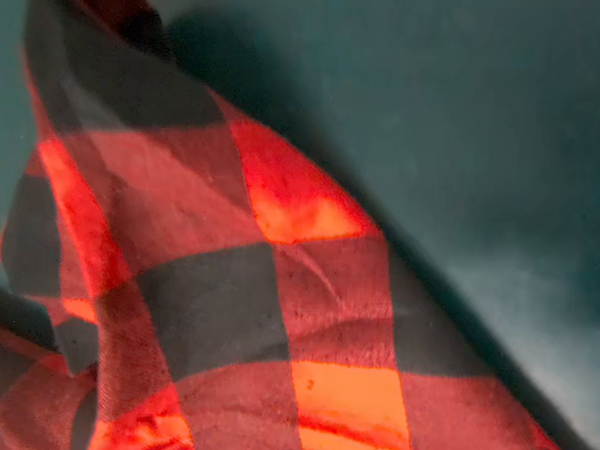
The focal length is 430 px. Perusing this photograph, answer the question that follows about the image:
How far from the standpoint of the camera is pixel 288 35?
0.439 feet

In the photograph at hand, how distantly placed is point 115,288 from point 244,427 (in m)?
0.06

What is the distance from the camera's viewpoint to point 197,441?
0.507 ft

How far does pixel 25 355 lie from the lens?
0.736 ft

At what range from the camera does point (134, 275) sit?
5.60 inches

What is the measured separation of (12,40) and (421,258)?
18.3 cm

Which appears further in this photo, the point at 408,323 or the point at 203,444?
the point at 203,444

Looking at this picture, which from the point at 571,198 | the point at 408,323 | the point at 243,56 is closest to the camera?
the point at 571,198

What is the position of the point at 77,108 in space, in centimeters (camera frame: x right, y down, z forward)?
(-5.3, -2.7, 12.2)

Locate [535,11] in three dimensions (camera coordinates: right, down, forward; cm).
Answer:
(5.7, -4.9, 9.5)

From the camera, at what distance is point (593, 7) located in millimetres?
88

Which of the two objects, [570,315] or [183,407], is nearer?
[570,315]

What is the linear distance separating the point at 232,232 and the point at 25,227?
0.10 m

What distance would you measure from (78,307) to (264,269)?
0.09 metres

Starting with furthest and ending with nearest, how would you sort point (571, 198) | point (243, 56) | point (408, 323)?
point (243, 56)
point (408, 323)
point (571, 198)

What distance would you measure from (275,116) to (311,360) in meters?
0.07

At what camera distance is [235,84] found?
14.8 cm

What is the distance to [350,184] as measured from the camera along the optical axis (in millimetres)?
132

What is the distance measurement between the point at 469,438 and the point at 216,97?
4.52 inches

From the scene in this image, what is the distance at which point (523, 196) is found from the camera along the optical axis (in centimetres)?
10.4

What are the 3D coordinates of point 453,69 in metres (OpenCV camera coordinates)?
(0.041, -0.039, 0.108)

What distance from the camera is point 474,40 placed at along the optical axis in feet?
0.34

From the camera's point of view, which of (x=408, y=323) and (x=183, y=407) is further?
(x=183, y=407)
